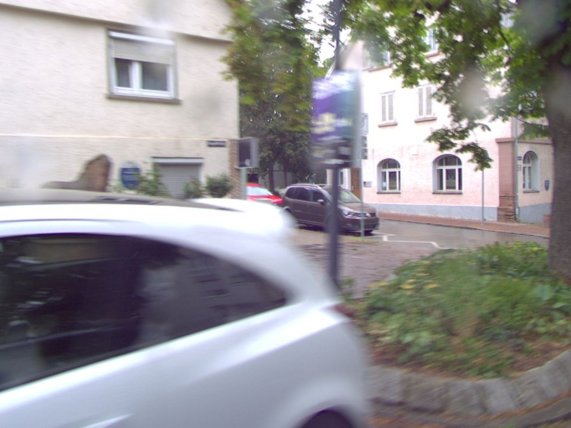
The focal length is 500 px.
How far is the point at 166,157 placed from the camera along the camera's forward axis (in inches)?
442

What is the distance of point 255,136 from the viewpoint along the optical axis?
1166 cm

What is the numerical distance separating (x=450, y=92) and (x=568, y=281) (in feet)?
14.3

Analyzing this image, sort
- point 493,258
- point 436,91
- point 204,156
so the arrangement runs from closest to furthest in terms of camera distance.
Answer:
point 493,258, point 436,91, point 204,156

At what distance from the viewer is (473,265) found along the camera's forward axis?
25.5 feet

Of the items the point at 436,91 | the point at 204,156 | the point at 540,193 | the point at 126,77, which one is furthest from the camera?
the point at 540,193

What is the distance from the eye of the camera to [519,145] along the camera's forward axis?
20325 millimetres

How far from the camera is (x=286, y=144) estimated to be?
32802mm

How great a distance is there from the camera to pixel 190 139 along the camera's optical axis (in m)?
11.5

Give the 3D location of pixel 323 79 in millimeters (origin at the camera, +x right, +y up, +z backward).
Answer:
(366, 1232, -4678)

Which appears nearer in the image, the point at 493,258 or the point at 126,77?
the point at 493,258

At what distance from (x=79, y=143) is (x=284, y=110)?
104 feet

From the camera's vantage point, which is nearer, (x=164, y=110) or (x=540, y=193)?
(x=164, y=110)

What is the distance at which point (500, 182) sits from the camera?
20949 millimetres

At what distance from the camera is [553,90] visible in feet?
23.7

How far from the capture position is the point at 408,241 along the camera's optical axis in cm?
1505

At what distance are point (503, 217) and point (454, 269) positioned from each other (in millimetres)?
15850

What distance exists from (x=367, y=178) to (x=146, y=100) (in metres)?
17.2

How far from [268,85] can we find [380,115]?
18.0m

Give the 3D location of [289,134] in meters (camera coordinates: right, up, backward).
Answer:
(0.25, 5.13, -32.98)

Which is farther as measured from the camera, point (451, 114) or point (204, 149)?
point (204, 149)

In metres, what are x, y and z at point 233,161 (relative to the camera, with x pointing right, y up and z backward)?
(-1.31, 1.27, -12.23)

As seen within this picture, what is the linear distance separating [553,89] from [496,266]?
8.60 feet
